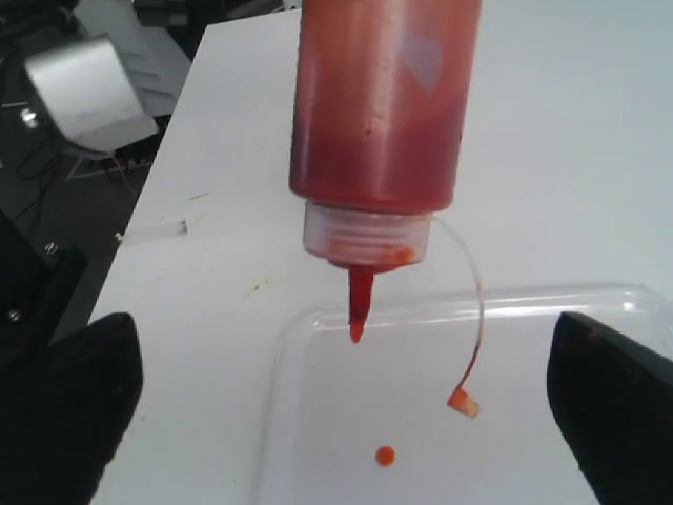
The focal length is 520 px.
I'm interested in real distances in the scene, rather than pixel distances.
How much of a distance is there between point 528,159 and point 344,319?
23.0 cm

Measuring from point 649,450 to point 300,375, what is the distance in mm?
287

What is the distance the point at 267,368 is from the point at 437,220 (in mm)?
186

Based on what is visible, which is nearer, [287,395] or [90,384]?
[90,384]

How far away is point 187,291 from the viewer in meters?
0.44

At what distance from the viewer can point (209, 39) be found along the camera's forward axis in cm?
80.1

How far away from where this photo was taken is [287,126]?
0.59 metres

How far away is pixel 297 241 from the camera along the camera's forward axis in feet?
1.49

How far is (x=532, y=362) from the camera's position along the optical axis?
330 mm

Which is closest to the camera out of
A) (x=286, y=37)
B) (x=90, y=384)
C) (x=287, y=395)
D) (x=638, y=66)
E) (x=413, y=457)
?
(x=90, y=384)

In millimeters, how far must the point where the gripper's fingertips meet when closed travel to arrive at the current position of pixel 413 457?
212

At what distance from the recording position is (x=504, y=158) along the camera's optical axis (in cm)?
47.7

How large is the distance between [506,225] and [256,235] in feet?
0.71

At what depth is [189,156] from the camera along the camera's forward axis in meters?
0.58

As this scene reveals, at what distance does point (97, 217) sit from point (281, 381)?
1.92m

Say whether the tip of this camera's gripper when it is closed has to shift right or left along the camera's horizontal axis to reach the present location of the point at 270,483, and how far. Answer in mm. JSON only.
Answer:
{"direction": "left", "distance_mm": 40}

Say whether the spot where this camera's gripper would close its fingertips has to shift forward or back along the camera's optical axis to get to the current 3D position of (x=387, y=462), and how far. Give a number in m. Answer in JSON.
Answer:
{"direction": "forward", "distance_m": 0.183}

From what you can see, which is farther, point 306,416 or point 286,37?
point 286,37

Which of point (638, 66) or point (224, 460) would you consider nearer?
point (224, 460)

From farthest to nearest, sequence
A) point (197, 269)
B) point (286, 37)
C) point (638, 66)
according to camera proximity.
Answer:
point (286, 37) > point (638, 66) > point (197, 269)

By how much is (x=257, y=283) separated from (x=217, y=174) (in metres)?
0.17

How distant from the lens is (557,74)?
21.82 inches

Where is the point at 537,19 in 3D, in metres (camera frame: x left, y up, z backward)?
(-0.250, 0.262, -0.646)

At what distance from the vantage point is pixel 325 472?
0.31 m

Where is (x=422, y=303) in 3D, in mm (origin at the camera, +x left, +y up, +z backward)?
(-63, -53, -377)

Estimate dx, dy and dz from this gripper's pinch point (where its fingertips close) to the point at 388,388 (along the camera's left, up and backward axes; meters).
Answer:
(-0.033, -0.068, -0.216)

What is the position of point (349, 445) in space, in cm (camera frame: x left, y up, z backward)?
(-0.9, -12.9, -31.5)
